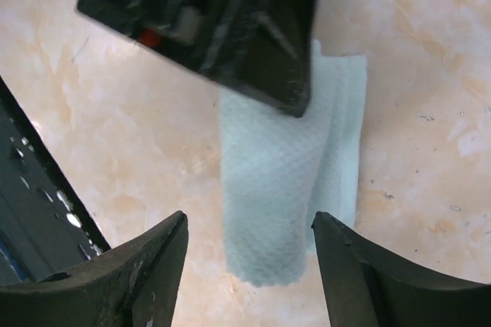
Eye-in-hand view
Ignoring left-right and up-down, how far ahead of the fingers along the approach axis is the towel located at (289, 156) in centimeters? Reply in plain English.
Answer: Only counting the approach direction, the towel located at (289, 156) is forward of the fingertip plane by 3.5 cm.
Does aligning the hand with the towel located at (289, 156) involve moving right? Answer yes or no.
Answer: Yes.
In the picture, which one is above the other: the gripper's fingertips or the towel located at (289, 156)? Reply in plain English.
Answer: The towel located at (289, 156) appears above the gripper's fingertips in the picture.
